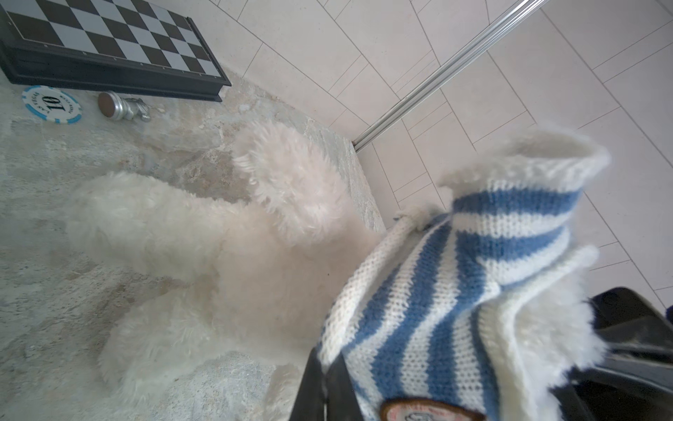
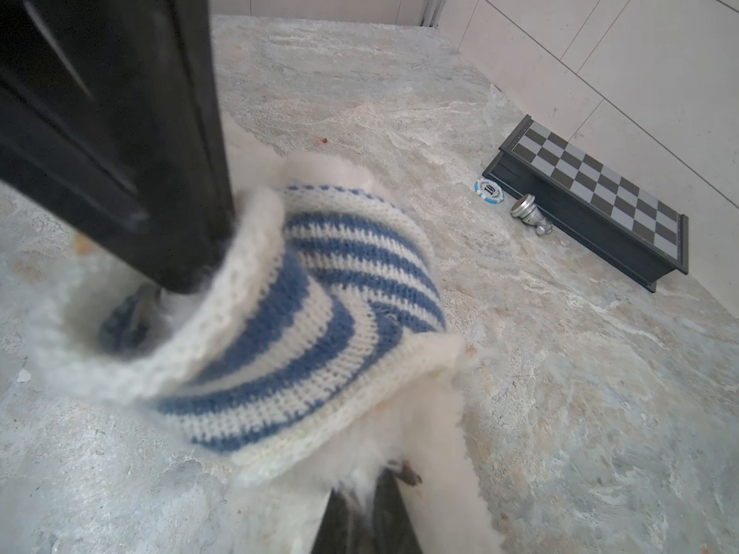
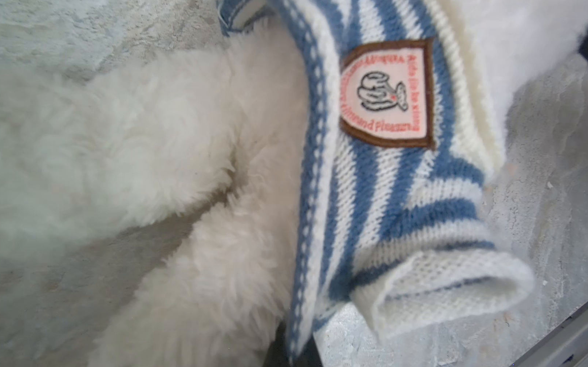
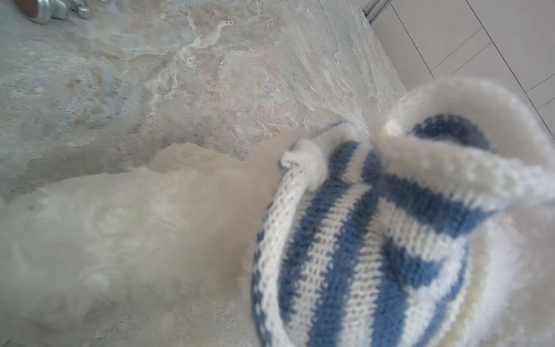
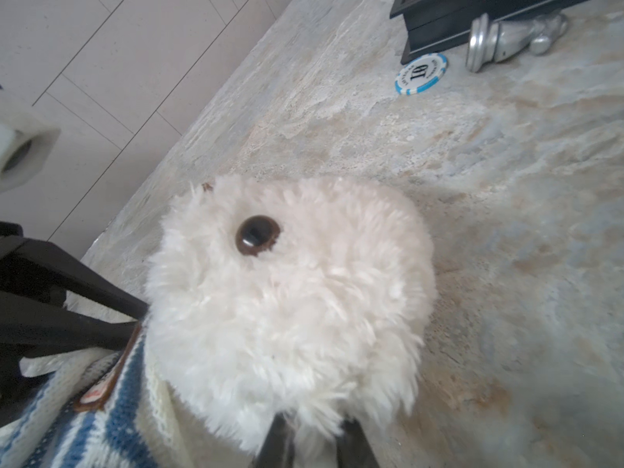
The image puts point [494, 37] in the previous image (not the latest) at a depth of 579 mm.
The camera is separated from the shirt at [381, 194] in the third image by 79 mm.
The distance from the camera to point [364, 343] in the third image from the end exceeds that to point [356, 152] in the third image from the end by 81 mm.
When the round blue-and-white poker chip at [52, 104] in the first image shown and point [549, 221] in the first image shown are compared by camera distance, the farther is the round blue-and-white poker chip at [52, 104] in the first image shown.
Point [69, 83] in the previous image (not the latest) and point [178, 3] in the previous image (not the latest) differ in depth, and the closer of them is point [69, 83] in the previous image (not the latest).
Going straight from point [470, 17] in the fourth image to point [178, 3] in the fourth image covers 606 mm.
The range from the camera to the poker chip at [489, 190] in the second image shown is 413 mm.
